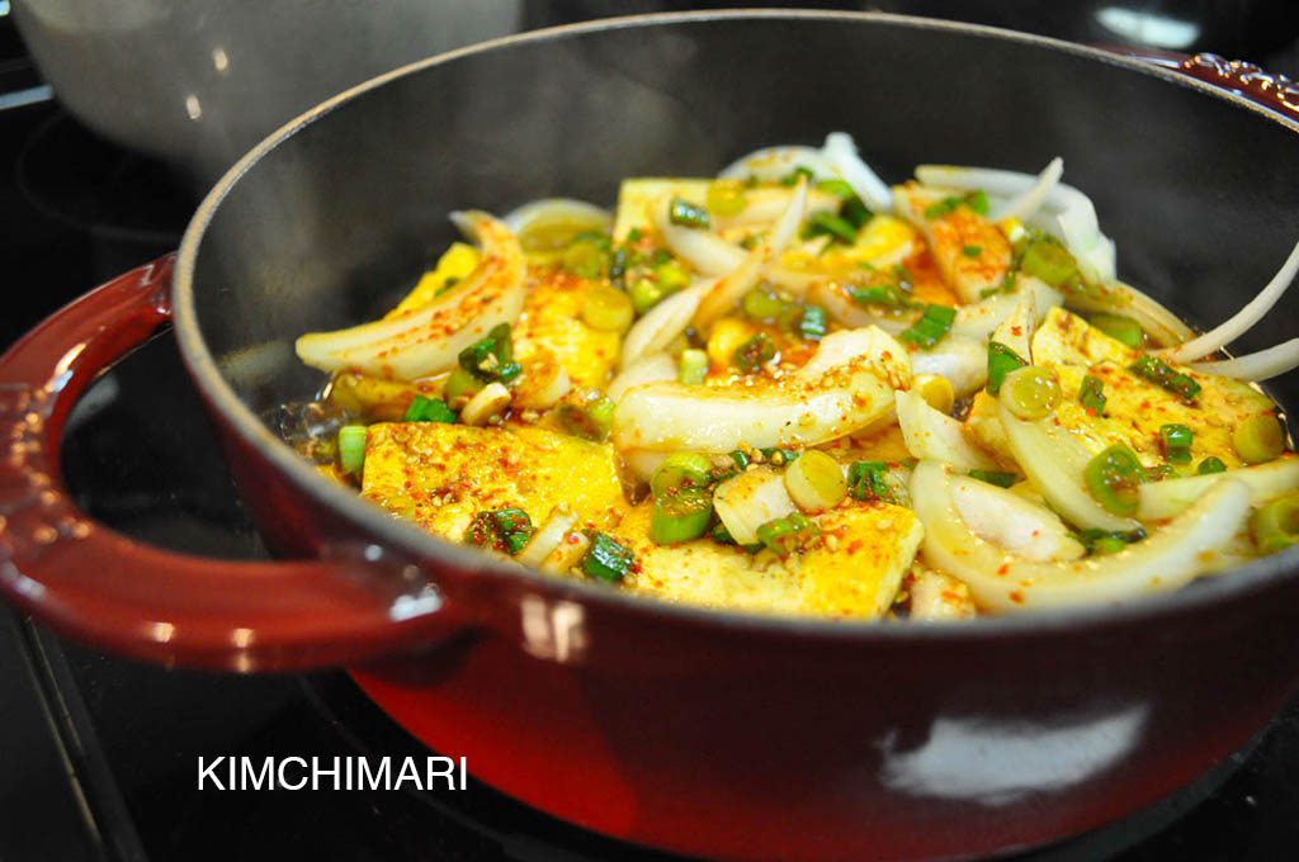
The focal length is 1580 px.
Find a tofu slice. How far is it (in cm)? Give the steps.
Location: (794, 579)
Opposite edges: (631, 577), (911, 560)
Apparent size = √((911 - 631)² + (577 - 560)²) = 281 px
Real size ≈ 5.8 cm
Depth = focal length · real size / apparent size = 1580 · 5.8 / 281 = 32.6 cm
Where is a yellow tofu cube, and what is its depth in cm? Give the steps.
Location: (486, 474)
Opposite edges: (364, 469), (620, 484)
Apparent size = √((620 - 364)² + (484 - 469)²) = 256 px
Real size ≈ 5.9 cm
Depth = focal length · real size / apparent size = 1580 · 5.9 / 256 = 36.4 cm
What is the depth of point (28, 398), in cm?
28.4
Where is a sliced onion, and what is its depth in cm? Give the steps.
Location: (1077, 576)
Opposite edges: (924, 552), (1233, 539)
Apparent size = √((1233 - 924)² + (552 - 539)²) = 309 px
Real size ≈ 5.9 cm
Depth = focal length · real size / apparent size = 1580 · 5.9 / 309 = 30.2 cm
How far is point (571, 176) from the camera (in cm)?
47.7
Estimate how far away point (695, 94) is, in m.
0.472
